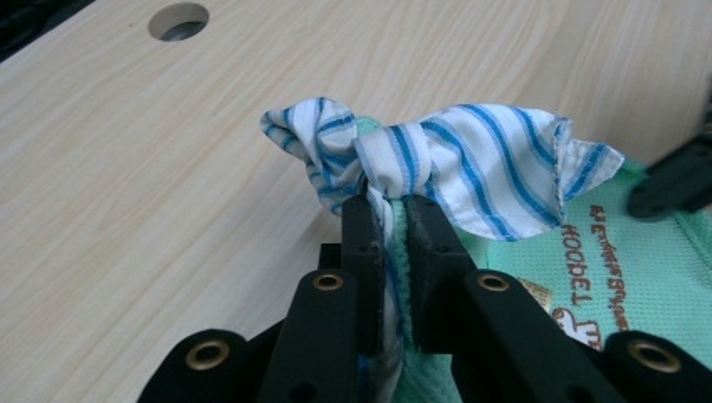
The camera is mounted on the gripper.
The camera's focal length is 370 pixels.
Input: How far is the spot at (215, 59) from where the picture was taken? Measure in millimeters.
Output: The spot at (215, 59) sits 276 mm from the camera.
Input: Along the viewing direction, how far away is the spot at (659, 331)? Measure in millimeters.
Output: Along the camera's viewing axis, the spot at (659, 331) is 178 mm out.
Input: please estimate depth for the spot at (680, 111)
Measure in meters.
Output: In camera coordinates, the spot at (680, 111) has a depth of 0.241 m.
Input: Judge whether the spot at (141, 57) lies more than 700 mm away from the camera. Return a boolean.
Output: False
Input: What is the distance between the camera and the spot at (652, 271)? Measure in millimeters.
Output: The spot at (652, 271) has a depth from the camera of 192 mm.
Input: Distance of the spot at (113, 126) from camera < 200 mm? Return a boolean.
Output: False
